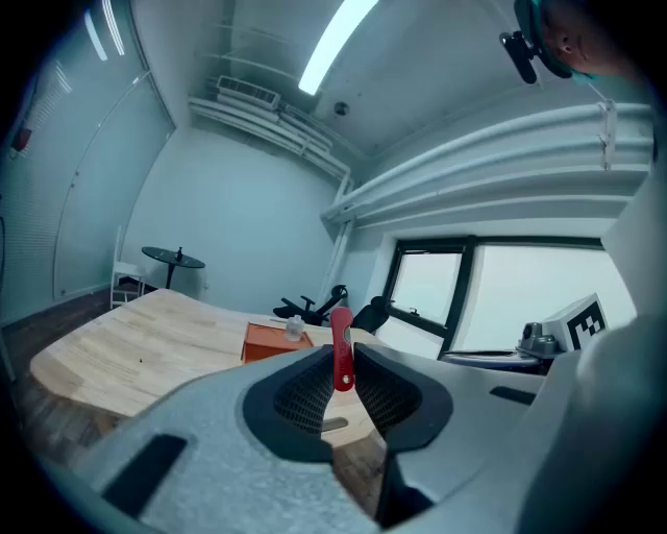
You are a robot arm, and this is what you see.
Q: Guess how far the spot at pixel (312, 139) is from the lens.
A: 1.87 m
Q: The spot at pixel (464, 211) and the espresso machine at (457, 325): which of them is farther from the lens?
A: No espresso machine in view, so I can't say.
Q: Find the distance between the spot at pixel (212, 210) and the box at (274, 341).
A: 2.23 m
